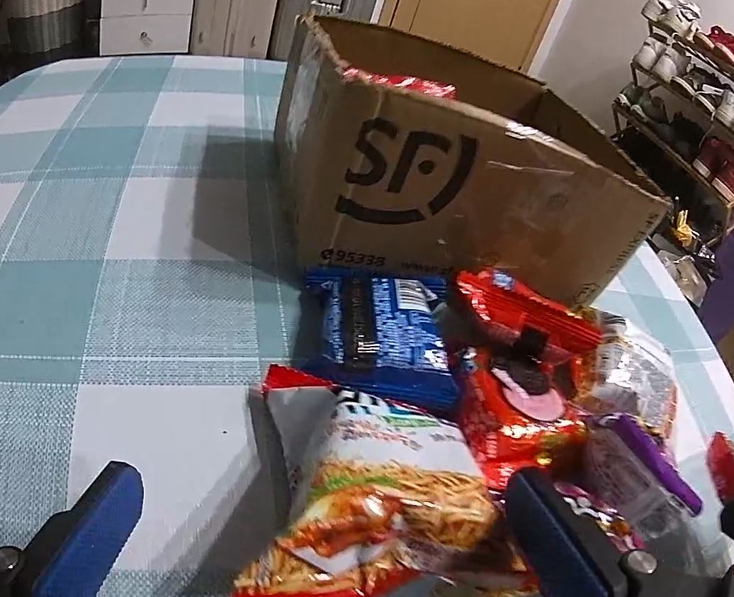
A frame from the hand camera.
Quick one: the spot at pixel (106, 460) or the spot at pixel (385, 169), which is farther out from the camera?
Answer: the spot at pixel (385, 169)
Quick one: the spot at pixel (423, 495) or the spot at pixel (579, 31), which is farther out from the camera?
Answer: the spot at pixel (579, 31)
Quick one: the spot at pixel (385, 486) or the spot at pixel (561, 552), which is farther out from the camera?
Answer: the spot at pixel (385, 486)
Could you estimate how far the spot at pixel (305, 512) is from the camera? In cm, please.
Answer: 9.0 centimetres
